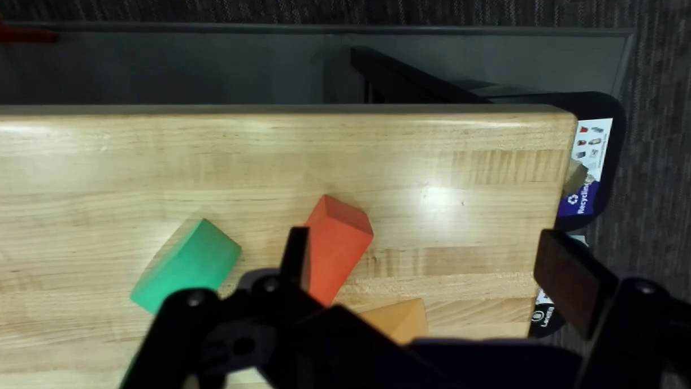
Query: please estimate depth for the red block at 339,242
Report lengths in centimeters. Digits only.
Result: 27.1
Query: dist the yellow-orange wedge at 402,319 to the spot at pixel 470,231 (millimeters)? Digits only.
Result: 93
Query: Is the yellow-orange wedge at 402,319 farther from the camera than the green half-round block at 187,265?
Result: yes
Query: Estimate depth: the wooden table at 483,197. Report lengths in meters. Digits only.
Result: 0.311
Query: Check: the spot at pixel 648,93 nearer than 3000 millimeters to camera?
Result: yes
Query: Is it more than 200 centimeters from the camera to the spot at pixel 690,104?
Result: no
